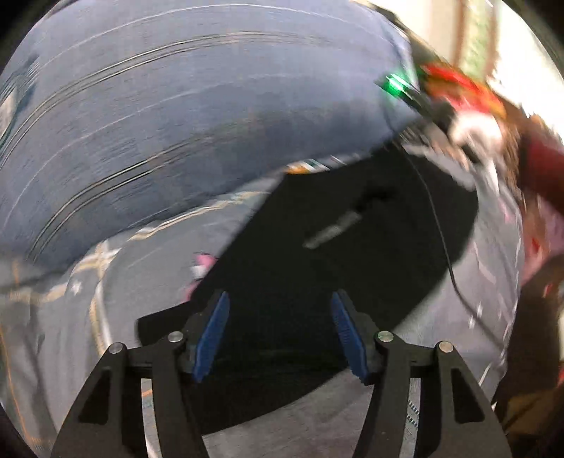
- camera distance: the black pants at x=353, y=254 less than pixel x=222, y=233? Return a boolean.
- True
- From where this photo was taken, how far away is pixel x=232, y=391? Measure in centimetres.
- 12.6 centimetres
- Tell me which of pixel x=416, y=332 and the green light at x=397, y=83 is more distant from the lens.
- The green light at x=397, y=83
- For this image, determine the depth of pixel x=404, y=275. Measure in centimetres.
- 19.5 centimetres
